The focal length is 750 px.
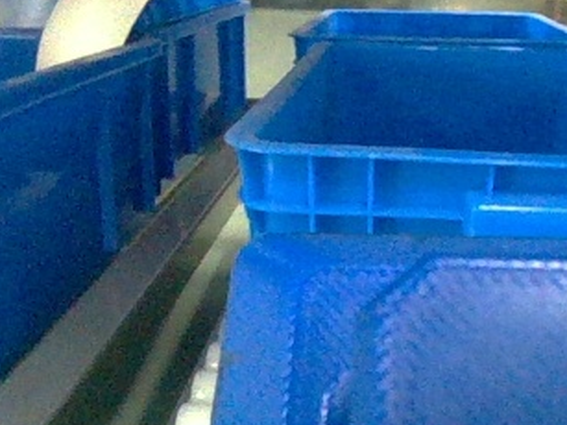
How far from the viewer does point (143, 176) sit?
0.707 meters

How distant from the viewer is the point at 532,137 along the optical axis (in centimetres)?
71.6

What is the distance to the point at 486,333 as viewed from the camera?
72 mm

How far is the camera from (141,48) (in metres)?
0.656

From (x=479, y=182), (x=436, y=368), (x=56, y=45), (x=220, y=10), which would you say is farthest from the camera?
(x=220, y=10)

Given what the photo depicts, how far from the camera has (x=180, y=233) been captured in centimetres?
64.5

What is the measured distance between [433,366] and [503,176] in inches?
10.17

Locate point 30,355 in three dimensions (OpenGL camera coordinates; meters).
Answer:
(-0.144, -0.084, -0.455)

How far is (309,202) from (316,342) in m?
0.256

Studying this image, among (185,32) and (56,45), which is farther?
(185,32)

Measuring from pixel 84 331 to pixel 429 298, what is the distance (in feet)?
1.423

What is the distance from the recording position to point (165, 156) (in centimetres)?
78.3

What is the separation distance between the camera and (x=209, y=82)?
98.9cm

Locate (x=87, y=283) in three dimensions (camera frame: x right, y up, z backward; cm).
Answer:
(-14.8, -5.6, -60.0)

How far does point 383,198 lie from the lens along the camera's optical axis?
32.7cm

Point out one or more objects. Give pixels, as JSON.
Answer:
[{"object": "empty-looking crate", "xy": [566, 148]}]

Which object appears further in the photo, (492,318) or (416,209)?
(416,209)
